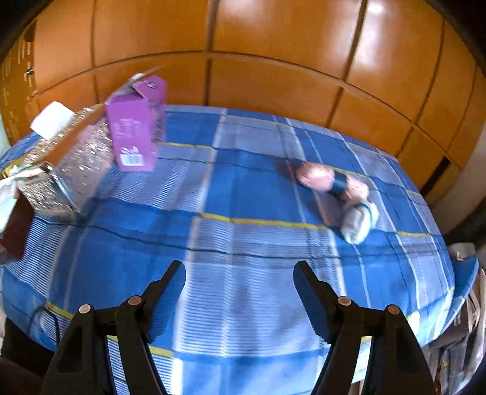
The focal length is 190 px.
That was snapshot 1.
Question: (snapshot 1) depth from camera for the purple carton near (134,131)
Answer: 20.1 centimetres.

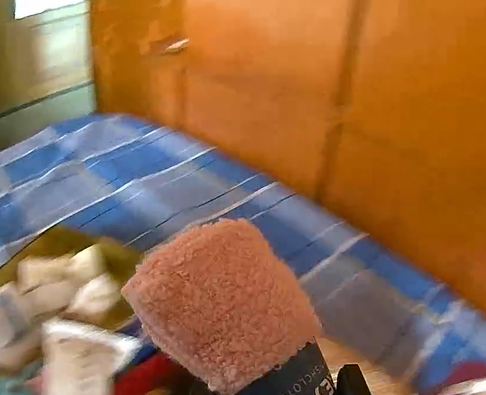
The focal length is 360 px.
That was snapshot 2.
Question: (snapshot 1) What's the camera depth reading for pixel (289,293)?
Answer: 17.3 centimetres.

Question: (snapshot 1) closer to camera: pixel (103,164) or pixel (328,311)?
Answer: Pixel (328,311).

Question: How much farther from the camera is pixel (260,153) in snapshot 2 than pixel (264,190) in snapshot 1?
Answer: 38.6 centimetres.

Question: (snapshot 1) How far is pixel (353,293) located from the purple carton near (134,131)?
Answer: 34.3 centimetres.

